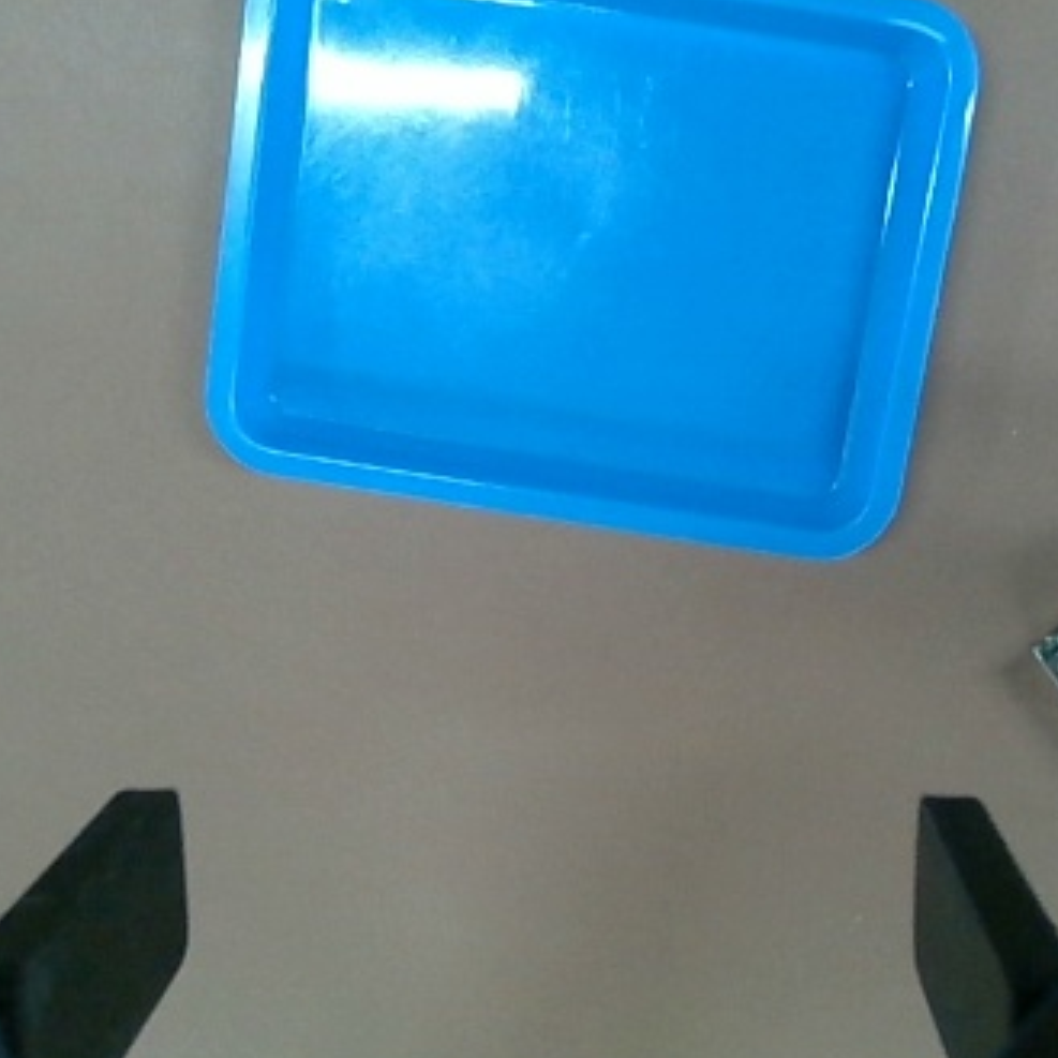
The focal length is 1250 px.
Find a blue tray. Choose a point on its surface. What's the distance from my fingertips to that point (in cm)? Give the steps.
Where the fingertips would meet: pixel (549, 864), depth ≈ 16.4 cm
Blue tray: pixel (586, 242), depth ≈ 60.5 cm
Forward = object depth - fingertip depth = 60.5 - 16.4 = 44.1 cm
Right of the fingertips ≈ -0.9 cm
Down from the fingertips ≈ -13.5 cm
Straight-line distance = sqrt(forward^2 + right^2 + down^2) = sqrt(44.1^2 + (-0.9)^2 + (-13.5)^2) = 46.1 cm
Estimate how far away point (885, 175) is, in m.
0.598
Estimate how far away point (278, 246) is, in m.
0.600
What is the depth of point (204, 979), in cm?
67.0
